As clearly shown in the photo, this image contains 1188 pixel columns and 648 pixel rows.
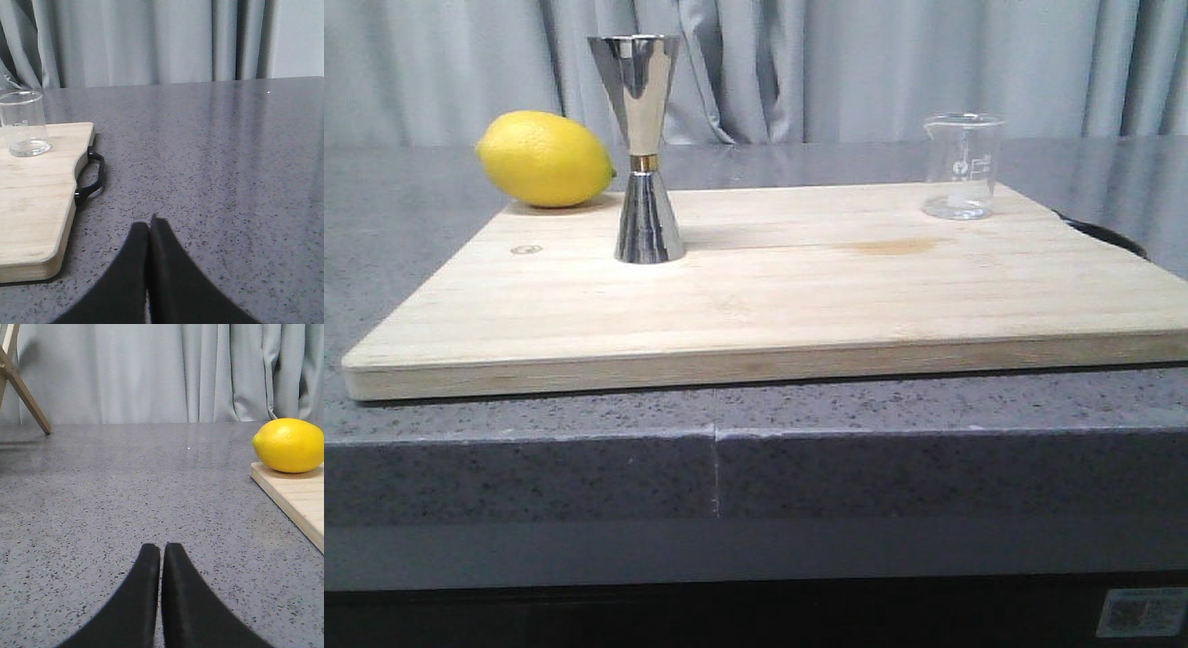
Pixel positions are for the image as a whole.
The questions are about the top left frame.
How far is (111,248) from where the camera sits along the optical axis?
0.243 metres

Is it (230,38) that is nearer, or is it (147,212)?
(147,212)

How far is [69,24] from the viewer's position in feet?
2.325

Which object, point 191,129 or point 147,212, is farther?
point 191,129

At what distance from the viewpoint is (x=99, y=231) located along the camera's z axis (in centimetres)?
26.1

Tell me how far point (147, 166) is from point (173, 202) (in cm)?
7.9

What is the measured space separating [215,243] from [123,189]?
111 mm

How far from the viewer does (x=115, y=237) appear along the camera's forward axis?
0.254 m

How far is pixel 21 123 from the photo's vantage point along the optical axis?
34.0 centimetres

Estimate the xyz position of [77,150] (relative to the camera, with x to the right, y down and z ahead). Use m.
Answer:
(-0.094, -0.012, 0.363)

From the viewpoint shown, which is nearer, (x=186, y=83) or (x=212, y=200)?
(x=212, y=200)

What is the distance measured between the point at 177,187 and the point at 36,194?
0.129 meters

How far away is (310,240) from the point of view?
248 millimetres

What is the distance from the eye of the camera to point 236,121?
1.613ft

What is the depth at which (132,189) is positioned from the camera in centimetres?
31.9

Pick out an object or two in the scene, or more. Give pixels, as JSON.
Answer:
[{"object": "beaker", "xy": [22, 123]}]

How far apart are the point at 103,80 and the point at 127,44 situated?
99 mm

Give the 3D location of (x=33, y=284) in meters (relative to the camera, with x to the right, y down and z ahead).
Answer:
(-0.082, 0.079, 0.213)
